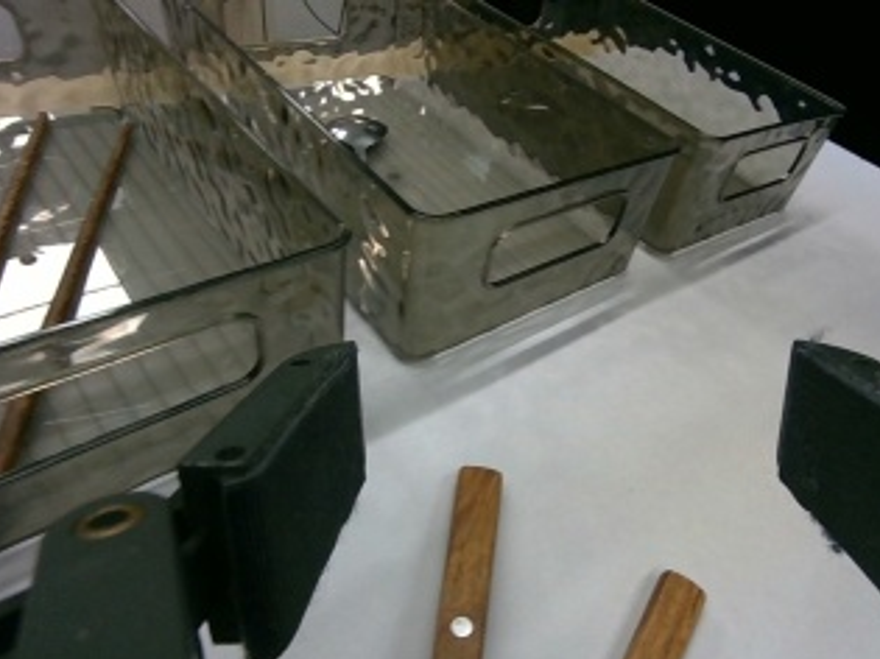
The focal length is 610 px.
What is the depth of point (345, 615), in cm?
18.4
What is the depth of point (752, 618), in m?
0.210
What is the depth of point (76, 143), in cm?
32.4
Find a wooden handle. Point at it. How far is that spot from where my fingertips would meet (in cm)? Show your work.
Where the fingertips would meet: at (576, 375), depth ≈ 11.4 cm
Wooden handle: at (666, 624), depth ≈ 19.2 cm
Forward = object depth − fingertip depth = 19.2 − 11.4 = 7.8 cm
Right of the fingertips ≈ 3.5 cm
Down from the fingertips ≈ 8.5 cm
Straight-line distance = √(forward² + right² + down²) = √(7.8² + 3.5² + 8.5²) = 12.1 cm
